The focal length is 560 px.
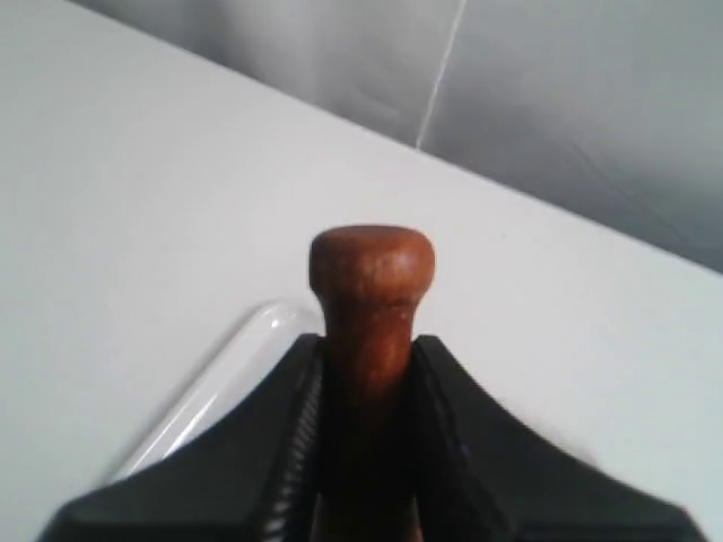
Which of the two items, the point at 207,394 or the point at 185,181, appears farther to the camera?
the point at 185,181

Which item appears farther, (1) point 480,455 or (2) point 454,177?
(2) point 454,177

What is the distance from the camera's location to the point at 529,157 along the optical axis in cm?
61.9

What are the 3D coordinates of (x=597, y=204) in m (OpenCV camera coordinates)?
(0.258, -0.047, 0.613)

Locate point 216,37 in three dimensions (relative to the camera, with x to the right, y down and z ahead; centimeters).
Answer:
(-18.7, -27.0, 72.3)

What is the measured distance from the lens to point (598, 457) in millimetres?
381

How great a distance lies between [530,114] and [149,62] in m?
0.46

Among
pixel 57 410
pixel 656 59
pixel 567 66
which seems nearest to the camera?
pixel 57 410

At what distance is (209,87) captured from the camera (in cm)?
66.1

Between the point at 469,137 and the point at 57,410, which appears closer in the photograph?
the point at 57,410

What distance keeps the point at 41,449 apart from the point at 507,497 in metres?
0.38

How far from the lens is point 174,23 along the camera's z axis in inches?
29.16

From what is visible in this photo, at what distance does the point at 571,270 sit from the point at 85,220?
0.43 meters

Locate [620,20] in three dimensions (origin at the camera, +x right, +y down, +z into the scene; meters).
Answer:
(0.226, -0.197, 0.489)

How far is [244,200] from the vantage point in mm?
530

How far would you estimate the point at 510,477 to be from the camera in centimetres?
6.5

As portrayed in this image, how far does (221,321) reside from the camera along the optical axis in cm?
43.2

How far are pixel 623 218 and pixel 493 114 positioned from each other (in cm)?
18.0

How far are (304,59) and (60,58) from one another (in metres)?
0.29

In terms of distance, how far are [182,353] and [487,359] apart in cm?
22.9

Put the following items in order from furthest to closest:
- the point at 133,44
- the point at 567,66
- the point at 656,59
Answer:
the point at 133,44
the point at 567,66
the point at 656,59

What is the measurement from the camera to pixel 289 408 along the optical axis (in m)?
0.09

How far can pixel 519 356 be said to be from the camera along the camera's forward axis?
433 mm
